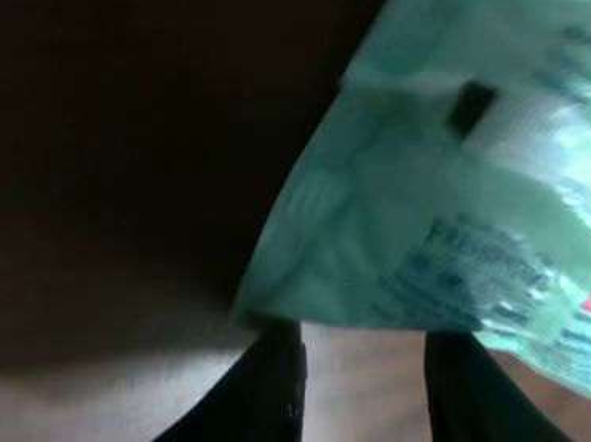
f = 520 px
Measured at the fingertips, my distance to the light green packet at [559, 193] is 45 mm.
